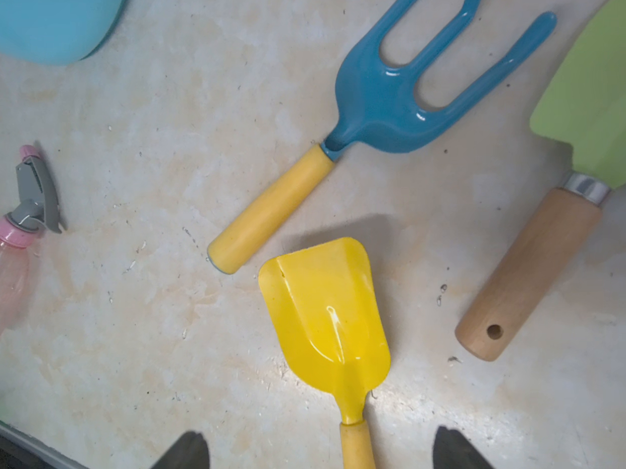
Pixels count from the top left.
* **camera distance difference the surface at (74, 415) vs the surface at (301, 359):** 4.9 inches
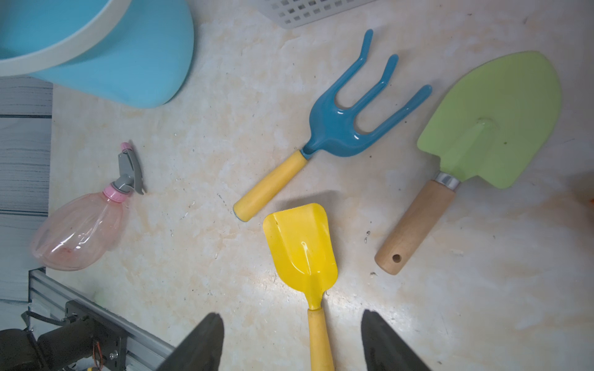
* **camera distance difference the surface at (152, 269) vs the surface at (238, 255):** 2.8 inches
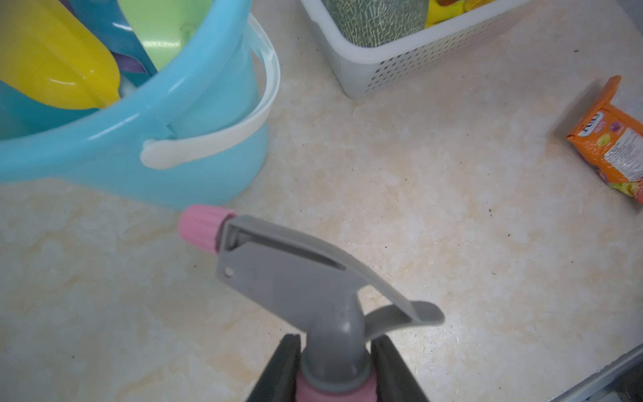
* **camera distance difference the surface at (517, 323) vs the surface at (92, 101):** 3.5 inches
